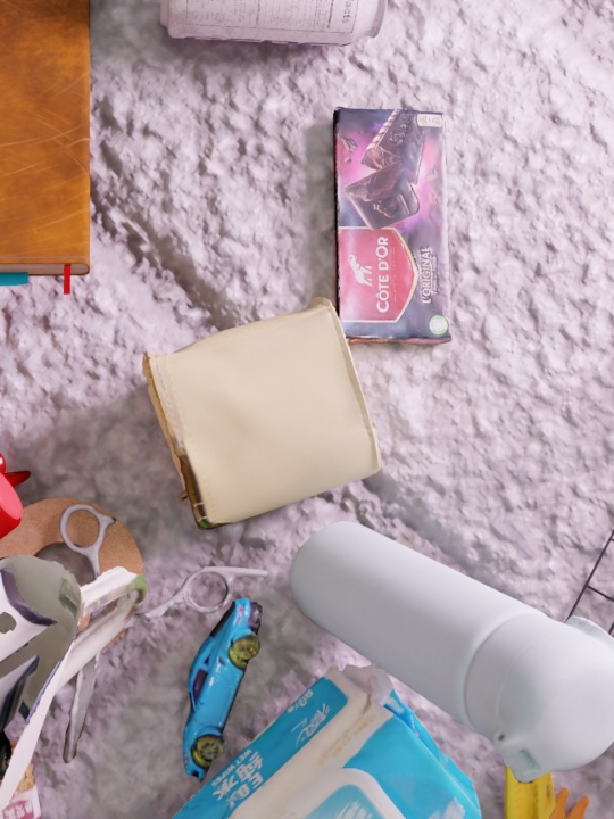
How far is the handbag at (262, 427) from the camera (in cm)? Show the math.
Edge pixels: (169, 446), (359, 382)
Actual size ~ 11.8 cm
Apparent size = sqrt((359 - 169)**2 + (446 - 382)**2) = 200 px
Focal length ~ 1040 px
Distance from the camera = focal length * actual size / apparent size = 1040 * 11.8 / 200 = 61.4 cm
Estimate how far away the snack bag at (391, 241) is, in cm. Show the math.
Edge pixels: (391, 109), (394, 341)
Actual size ~ 14.8 cm
Apparent size = sqrt((394 - 391)**2 + (341 - 109)**2) = 232 px
Distance from the camera = focal length * actual size / apparent size = 1040 * 14.8 / 232 = 66.3 cm
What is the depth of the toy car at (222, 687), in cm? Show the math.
Edge pixels: (249, 599), (186, 774)
Actual size ~ 10.8 cm
Apparent size = sqrt((249 - 186)**2 + (774 - 599)**2) = 186 px
Distance from the camera = focal length * actual size / apparent size = 1040 * 10.8 / 186 = 60.4 cm
